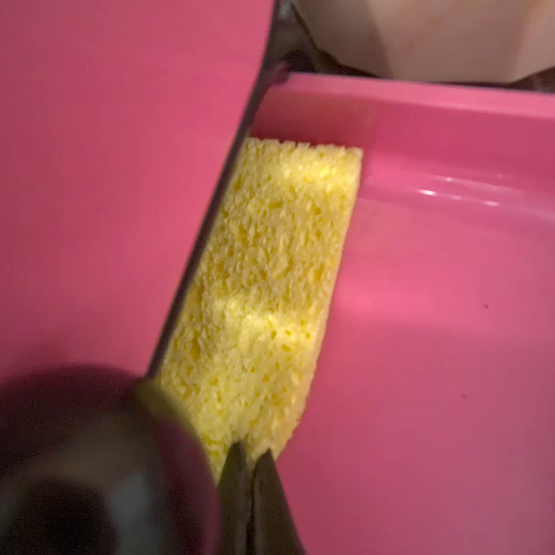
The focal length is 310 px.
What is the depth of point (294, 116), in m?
0.091
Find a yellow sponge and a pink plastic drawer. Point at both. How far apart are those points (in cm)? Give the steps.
Yellow sponge: at (236, 374), depth ≈ 9.1 cm
Pink plastic drawer: at (502, 424), depth ≈ 8.6 cm
Gap across the image ≈ 7.4 cm
Depth gap = 9.1 - 8.6 = 0.5 cm
Total distance = √(gap across the image² + depth gap²) = √(7.4² + 0.5²) = 7.4 cm
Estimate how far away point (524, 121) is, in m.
0.070
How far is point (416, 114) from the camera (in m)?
0.078
